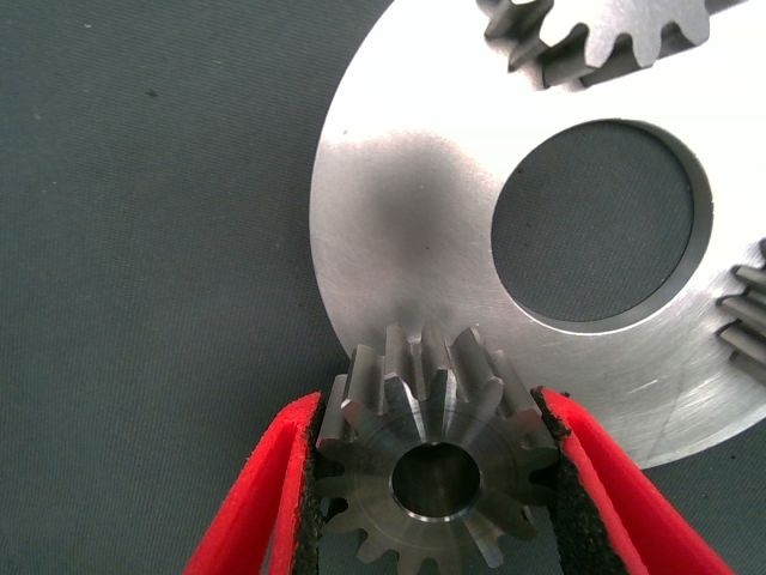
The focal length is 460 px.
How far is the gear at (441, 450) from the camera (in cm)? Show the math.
Actual size ≈ 3.9 cm
Opposite edges: (320, 450), (557, 450)
Size in the image = 557 - 320 = 237 px
Distance = focal length * actual size / size in the image = 460 * 3.9 / 237 = 7.6 cm
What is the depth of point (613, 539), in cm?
6.1
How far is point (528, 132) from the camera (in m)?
0.097
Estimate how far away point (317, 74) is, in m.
0.101
